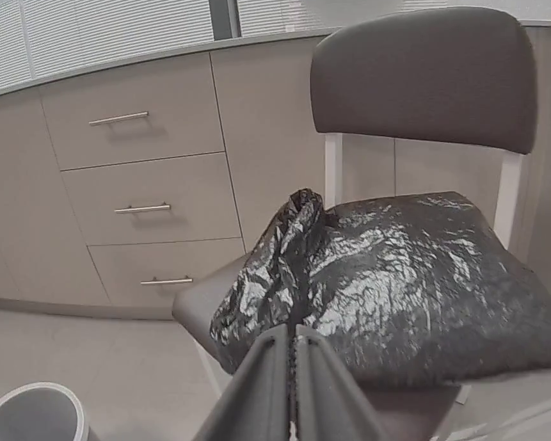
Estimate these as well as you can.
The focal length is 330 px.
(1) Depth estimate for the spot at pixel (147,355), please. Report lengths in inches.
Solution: 37.4 in.
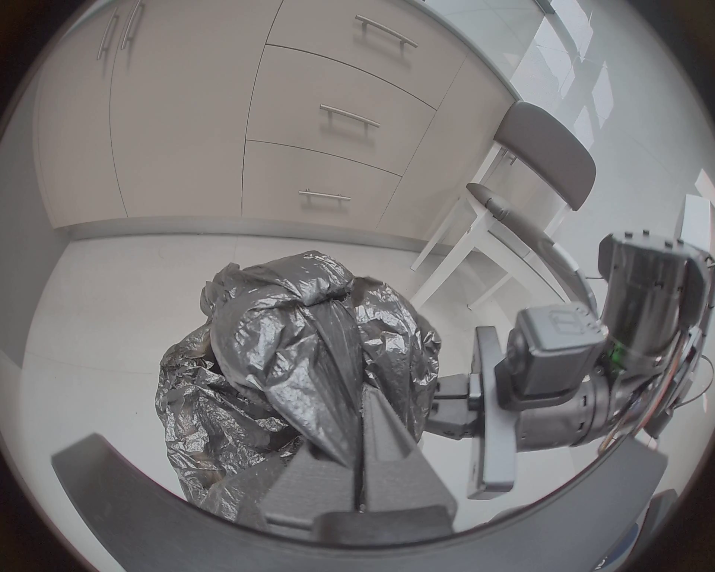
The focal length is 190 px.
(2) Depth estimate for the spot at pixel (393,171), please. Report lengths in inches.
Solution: 20.7 in.
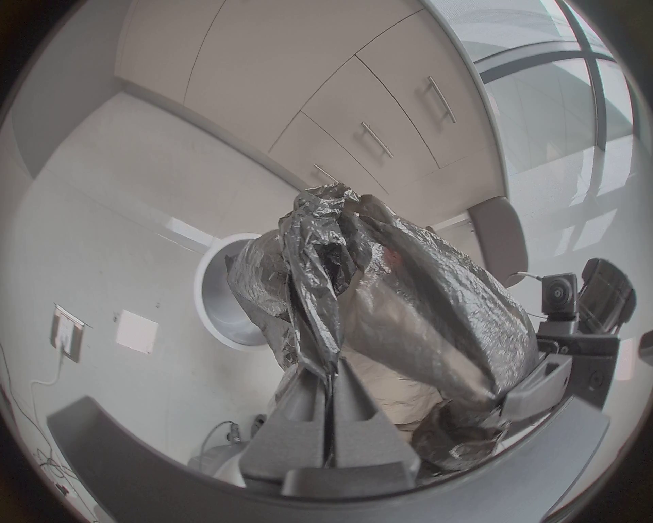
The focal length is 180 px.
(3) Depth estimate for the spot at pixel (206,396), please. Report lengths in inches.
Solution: 14.4 in.
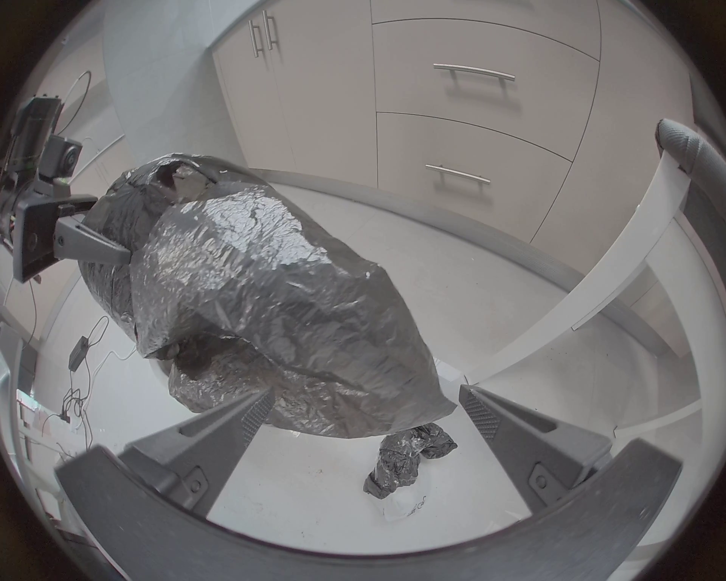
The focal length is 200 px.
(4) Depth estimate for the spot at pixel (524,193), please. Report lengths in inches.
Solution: 12.9 in.
